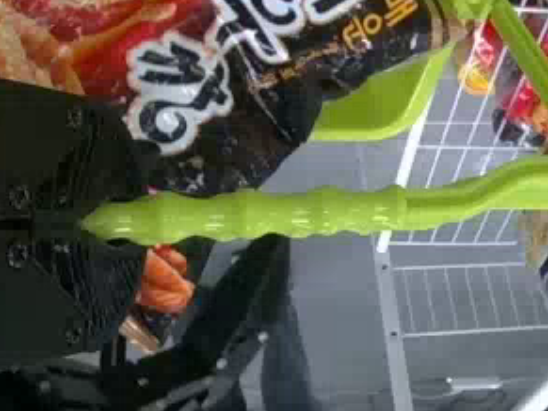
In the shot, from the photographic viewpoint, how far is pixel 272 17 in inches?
8.95

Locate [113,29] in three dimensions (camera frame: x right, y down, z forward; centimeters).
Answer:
(-4.6, -5.2, 22.9)

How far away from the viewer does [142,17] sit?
0.748ft

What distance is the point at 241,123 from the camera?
235 millimetres

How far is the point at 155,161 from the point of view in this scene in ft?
0.752

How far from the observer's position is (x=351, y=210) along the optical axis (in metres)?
0.161

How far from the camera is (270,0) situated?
226 mm

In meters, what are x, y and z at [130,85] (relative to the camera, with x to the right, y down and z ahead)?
(-0.041, -0.035, 0.227)

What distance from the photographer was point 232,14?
22.6 cm

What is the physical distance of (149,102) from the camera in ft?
0.746

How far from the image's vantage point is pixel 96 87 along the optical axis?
22.7cm

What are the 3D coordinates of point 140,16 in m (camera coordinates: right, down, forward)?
(-0.038, -0.056, 0.228)
